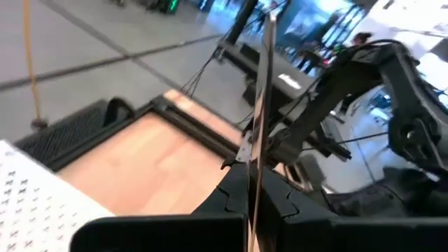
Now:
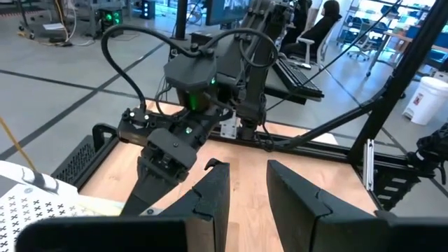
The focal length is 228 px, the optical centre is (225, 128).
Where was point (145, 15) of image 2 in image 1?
[201, 7]
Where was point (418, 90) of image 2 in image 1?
hidden
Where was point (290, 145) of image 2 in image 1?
hidden
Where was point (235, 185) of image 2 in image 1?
hidden
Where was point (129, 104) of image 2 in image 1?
[153, 84]
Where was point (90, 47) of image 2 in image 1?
[141, 16]
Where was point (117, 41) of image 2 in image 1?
[167, 20]
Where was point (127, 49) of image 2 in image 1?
[172, 30]
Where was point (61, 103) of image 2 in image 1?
[91, 57]
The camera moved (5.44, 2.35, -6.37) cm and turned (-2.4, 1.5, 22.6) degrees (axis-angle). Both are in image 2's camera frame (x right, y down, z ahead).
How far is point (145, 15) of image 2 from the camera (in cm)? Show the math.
Match in image 1: (201, 7)
Lens distortion: small
With the camera's turn undone = (201, 7) rotated by (2.4, -1.5, -22.6) degrees = (147, 14)
Disparity in x = 147 - 145 = 2 px, too small to triangulate
Depth ~ 548.2 cm
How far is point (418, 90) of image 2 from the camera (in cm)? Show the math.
Match in image 1: hidden, so can't triangulate
Depth ~ 318.5 cm
